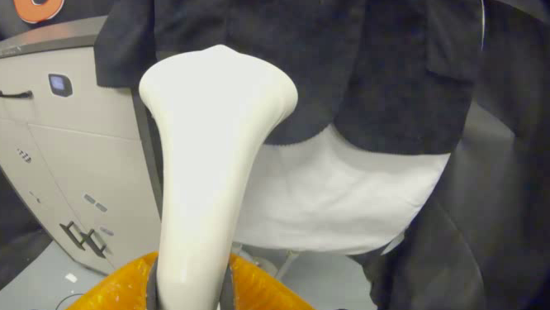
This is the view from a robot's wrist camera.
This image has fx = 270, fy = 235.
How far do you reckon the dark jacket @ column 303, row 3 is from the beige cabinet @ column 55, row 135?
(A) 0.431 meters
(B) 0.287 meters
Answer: (A) 0.431 meters
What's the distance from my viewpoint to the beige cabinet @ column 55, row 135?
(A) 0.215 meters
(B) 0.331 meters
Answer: (B) 0.331 meters
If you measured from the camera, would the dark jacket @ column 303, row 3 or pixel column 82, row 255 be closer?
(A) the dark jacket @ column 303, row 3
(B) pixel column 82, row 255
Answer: (A) the dark jacket @ column 303, row 3
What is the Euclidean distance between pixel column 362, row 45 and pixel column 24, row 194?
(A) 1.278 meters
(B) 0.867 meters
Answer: (B) 0.867 meters
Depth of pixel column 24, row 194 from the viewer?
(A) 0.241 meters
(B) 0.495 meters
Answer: (B) 0.495 meters
